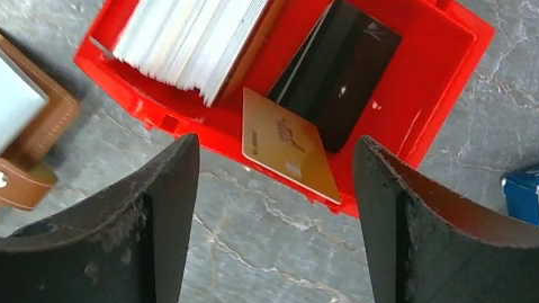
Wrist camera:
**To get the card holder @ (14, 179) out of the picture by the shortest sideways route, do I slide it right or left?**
left

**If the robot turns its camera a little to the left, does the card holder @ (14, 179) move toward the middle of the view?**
yes

